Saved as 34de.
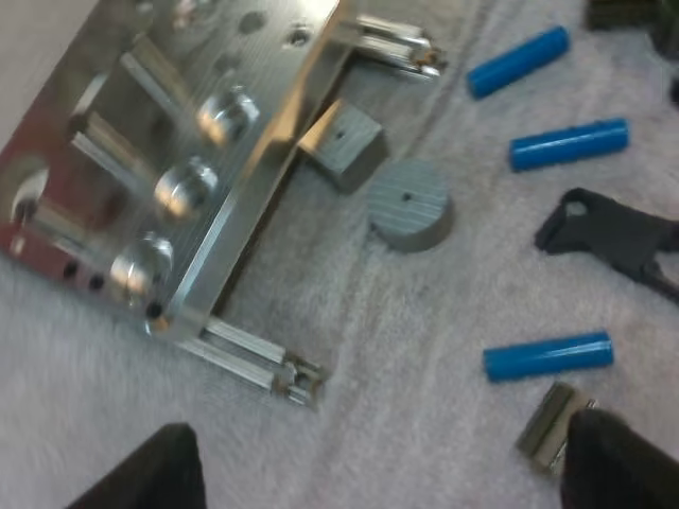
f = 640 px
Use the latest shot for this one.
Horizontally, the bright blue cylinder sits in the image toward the right.
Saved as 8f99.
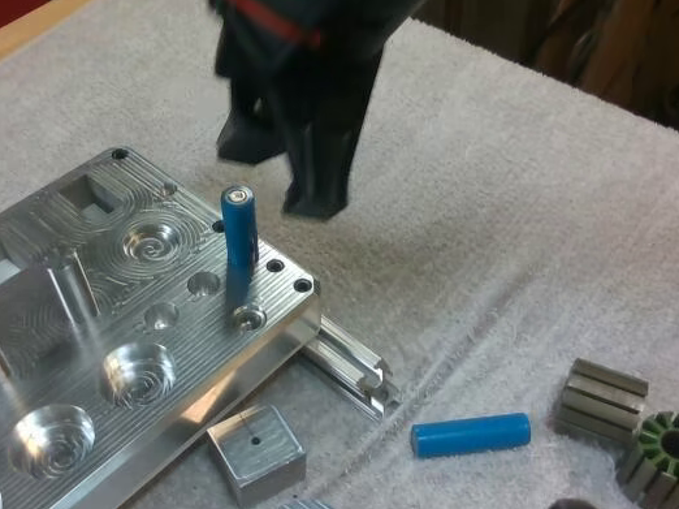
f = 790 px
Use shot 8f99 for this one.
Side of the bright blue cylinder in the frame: left.
